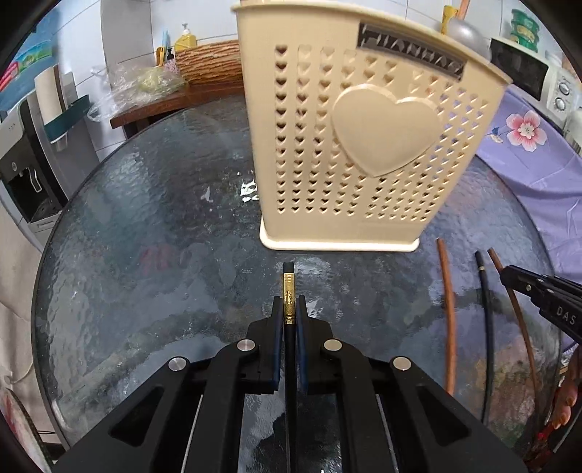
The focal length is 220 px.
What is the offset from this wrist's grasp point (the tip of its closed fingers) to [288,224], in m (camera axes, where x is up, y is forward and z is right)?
(0.048, 0.019, -0.001)

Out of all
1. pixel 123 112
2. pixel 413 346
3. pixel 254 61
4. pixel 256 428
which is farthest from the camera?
pixel 123 112

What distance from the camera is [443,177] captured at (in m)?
0.108

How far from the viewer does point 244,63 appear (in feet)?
0.218

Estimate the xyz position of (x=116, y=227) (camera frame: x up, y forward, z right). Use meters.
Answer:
(0.018, 0.181, -0.182)

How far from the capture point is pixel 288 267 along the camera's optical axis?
146 millimetres

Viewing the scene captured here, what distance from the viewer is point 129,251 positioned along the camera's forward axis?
0.164 m

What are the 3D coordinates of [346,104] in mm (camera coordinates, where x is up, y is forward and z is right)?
(60, 79, 24)

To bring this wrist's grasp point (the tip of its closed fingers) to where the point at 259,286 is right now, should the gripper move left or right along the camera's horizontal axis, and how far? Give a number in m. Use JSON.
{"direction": "left", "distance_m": 0.021}

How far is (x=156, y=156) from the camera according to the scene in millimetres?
262

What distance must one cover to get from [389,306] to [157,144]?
38.0 centimetres

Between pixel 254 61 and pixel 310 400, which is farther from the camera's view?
pixel 310 400

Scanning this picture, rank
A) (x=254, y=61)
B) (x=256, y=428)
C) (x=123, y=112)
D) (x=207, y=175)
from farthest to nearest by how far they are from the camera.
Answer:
(x=123, y=112)
(x=207, y=175)
(x=256, y=428)
(x=254, y=61)

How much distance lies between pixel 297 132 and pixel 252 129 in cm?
2.1

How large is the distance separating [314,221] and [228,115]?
325mm

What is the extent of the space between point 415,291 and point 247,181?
0.614 ft

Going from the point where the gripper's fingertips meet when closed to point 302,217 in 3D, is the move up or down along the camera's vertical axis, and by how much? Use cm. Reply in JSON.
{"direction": "up", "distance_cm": 5.2}

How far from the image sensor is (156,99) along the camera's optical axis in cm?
48.7

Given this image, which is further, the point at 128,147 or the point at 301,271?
the point at 128,147

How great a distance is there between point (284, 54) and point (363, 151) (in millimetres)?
60

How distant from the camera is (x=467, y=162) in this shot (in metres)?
0.096

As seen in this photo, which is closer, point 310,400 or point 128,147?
point 310,400

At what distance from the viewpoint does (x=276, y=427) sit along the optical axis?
0.096 m

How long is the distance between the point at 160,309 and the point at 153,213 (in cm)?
10.6

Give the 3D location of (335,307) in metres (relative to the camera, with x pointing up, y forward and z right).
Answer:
(-0.042, 0.143, 0.030)

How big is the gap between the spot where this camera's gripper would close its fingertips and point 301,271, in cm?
3.3

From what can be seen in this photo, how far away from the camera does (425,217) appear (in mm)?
139
